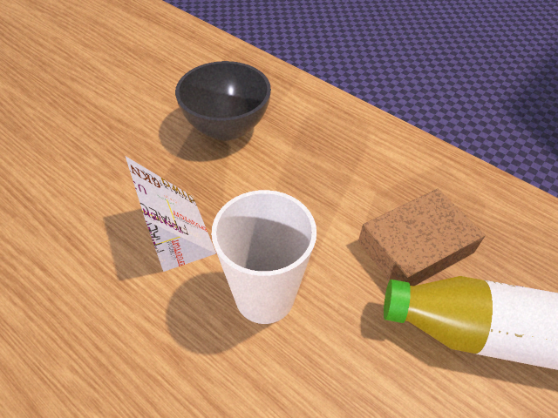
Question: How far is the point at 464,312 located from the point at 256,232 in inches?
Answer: 6.1

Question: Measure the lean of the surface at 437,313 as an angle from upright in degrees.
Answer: 46

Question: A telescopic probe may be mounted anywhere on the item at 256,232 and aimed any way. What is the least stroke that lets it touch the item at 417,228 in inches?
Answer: 2.7

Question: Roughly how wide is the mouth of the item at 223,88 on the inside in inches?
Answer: 3.4

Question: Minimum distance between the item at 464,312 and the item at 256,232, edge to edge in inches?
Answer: 2.5

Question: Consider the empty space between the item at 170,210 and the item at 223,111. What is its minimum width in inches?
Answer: 2.5

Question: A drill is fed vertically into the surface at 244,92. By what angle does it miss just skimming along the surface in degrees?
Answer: 30

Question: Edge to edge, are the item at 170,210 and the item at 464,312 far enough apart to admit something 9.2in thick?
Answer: no

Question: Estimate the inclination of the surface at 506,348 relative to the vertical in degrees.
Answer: 17

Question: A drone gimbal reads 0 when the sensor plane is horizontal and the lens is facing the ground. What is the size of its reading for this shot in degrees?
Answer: 38

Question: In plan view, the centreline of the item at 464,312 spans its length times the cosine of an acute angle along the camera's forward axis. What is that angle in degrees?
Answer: 80

